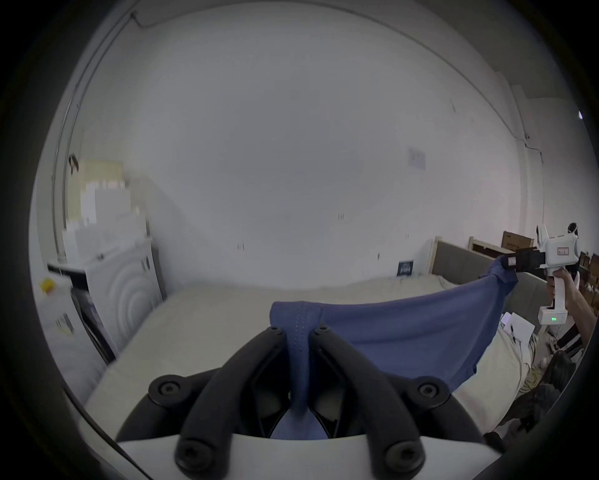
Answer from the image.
<question>What distance is the spot at [271, 177] from the camera at?
Options: 102.0cm | 164.1cm</question>
<answer>102.0cm</answer>
<question>Between the spot at [376, 155] and the spot at [294, 185], how far is it?
Options: 38.8cm | 64.0cm | 105.4cm</question>
<answer>64.0cm</answer>
<question>Depth of the spot at [155, 158] from the viewer?
Options: 127.1cm | 84.8cm</question>
<answer>84.8cm</answer>
<question>Checking: how far is the spot at [376, 155] from my camera right now?
Options: 43.6cm | 173.0cm | 109.3cm | 69.0cm</question>
<answer>109.3cm</answer>
<question>how about the spot at [294, 185], is it farther than 82cm from the camera
Options: No | Yes</question>
<answer>Yes</answer>
<question>Camera-to-spot at [333, 201] range?
Options: 40.7cm | 67.4cm | 111.7cm | 24.6cm</question>
<answer>111.7cm</answer>
<question>Say the depth of the spot at [231, 284].
Options: 35.4cm | 112.0cm | 63.0cm | 19.9cm</question>
<answer>112.0cm</answer>
